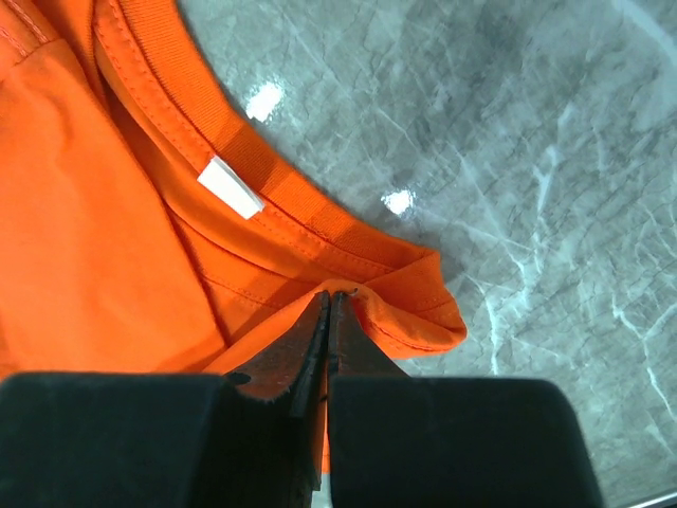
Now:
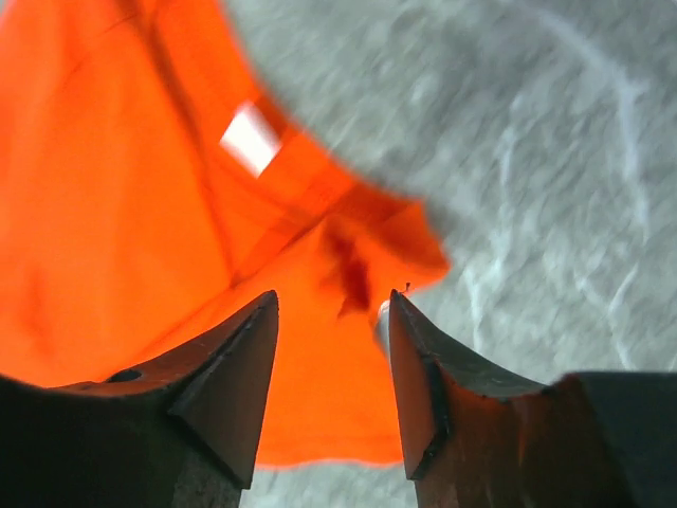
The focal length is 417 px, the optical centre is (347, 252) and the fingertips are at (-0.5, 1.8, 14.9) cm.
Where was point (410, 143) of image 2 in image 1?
[427, 163]
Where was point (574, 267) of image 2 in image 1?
[613, 297]
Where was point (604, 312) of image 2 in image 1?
[638, 341]
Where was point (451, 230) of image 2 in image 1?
[472, 260]
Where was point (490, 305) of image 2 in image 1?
[511, 334]
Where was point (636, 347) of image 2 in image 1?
[667, 372]
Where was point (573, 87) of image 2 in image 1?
[642, 96]
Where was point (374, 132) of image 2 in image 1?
[381, 151]
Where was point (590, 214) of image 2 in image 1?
[640, 243]
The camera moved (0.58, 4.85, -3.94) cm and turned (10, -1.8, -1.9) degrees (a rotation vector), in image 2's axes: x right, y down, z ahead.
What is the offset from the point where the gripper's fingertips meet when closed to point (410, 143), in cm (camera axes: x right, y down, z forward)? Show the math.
In image 1: (427, 163)
Lens distortion: small
Corrected for the turn = (427, 163) rotated by (-10, 1.8, 1.9) degrees = (441, 240)
Parallax in y = 240 - 143 = 97 px
Pixels from centre = 240 - 252 = -12 px
Depth = (focal length * move down - pixels from centre * move ahead) / parallax = (417 * 4.85 - (-12) * (-3.94)) / 97 = (2022.45 - 47.28) / 97 = 1975.17 / 97 = 20.4 cm
Right of the camera = (x - centre x) * depth / focal length = (410 - 347) * 20.4 / 417 = 3.1 cm
Down from the camera = (y - centre y) * depth / focal length = (143 - 252) * 20.4 / 417 = -5.3 cm
From the fingertips = (right, down, depth) - fingertips = (3.1, -5.3, 20.4) - (-0.5, 1.8, 14.9) = (3.6, -7.1, 5.5) cm
If I closed now, would that point be between the fingertips? no
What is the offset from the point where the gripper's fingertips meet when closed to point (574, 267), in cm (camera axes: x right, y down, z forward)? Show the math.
In image 1: (613, 297)
Lens distortion: small
Corrected for the turn = (613, 297) rotated by (-10, 1.8, 1.9) degrees = (639, 384)
Parallax in y = 384 - 267 = 117 px
Pixels from centre = 384 - 252 = 132 px
Depth = (focal length * move down - pixels from centre * move ahead) / parallax = (417 * 4.85 - 132 * (-3.94)) / 117 = (2022.45 - (-520.08)) / 117 = 2542.53 / 117 = 21.7 cm
Right of the camera: about 12.0 cm
Down from the camera: about 0.8 cm
From the fingertips = (right, down, depth) - fingertips = (12.0, 0.8, 21.7) - (-0.5, 1.8, 14.9) = (12.5, -1.0, 6.8) cm
If I closed now, would that point be between the fingertips? no
